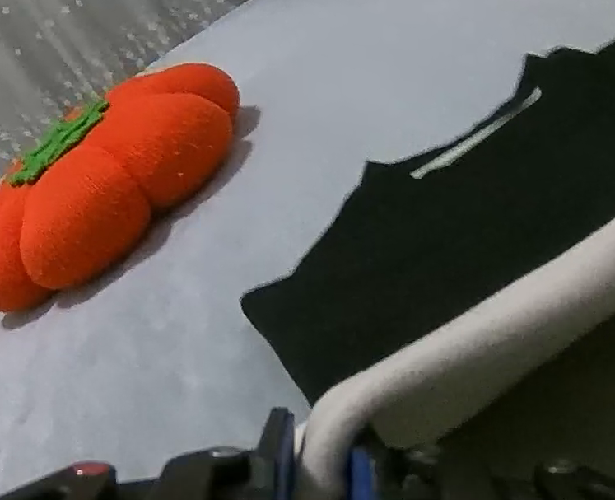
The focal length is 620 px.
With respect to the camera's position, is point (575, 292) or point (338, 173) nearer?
point (575, 292)

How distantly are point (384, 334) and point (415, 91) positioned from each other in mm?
305

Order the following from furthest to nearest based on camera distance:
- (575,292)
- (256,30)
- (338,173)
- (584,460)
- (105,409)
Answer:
(256,30), (338,173), (105,409), (584,460), (575,292)

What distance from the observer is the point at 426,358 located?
129 mm

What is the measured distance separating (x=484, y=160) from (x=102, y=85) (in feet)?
7.645

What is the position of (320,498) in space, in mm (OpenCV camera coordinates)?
(3, 53, 124)

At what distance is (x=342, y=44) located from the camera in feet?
2.485

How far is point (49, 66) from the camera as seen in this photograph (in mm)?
2319

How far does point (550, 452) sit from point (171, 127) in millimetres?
470

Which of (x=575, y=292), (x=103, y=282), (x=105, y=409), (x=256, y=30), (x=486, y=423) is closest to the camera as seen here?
(x=575, y=292)

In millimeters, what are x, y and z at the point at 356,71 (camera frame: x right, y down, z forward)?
(52, -195, 651)

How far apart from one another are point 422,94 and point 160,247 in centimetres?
27.1

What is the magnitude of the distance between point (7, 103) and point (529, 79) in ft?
7.949

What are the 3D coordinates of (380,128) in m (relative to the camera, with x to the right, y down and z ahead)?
(0.061, -0.102, 0.507)

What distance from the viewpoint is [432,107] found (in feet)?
1.600

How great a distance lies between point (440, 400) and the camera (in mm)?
133

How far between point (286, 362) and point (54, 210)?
33.9 cm

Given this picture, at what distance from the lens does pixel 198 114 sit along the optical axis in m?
0.594

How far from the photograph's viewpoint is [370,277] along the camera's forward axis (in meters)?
0.334

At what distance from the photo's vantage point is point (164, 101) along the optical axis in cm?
60.6

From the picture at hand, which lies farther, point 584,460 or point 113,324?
point 113,324

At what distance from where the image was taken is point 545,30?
1.622 feet

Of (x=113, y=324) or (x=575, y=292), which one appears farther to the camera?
(x=113, y=324)
